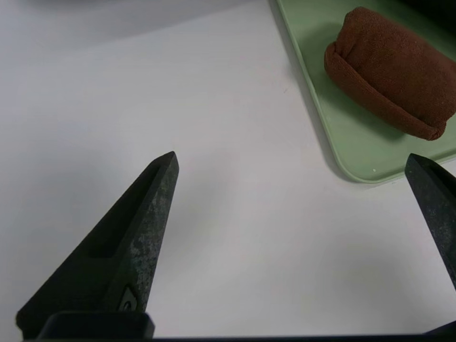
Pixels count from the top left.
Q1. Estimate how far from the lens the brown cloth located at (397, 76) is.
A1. 0.248 m

